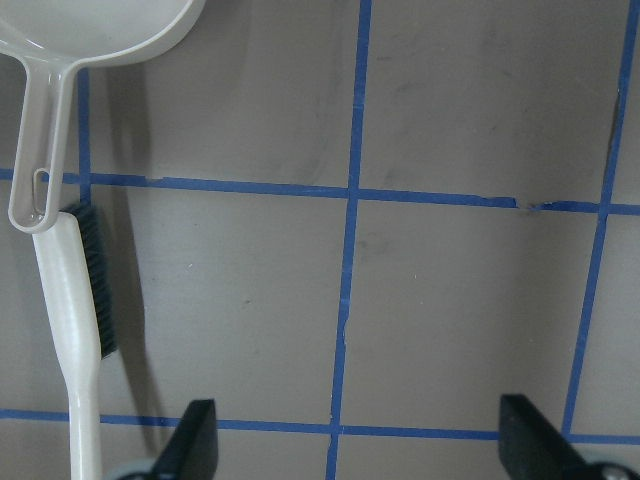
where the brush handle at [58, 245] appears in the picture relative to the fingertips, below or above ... above
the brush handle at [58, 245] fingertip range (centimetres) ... 32
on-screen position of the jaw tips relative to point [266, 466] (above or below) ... above
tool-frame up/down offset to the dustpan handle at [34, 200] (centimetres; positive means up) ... 7
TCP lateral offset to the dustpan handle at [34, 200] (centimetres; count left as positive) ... 23
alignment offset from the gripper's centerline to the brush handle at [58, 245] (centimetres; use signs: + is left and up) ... 23, 3
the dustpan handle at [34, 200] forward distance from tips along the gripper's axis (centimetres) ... 20
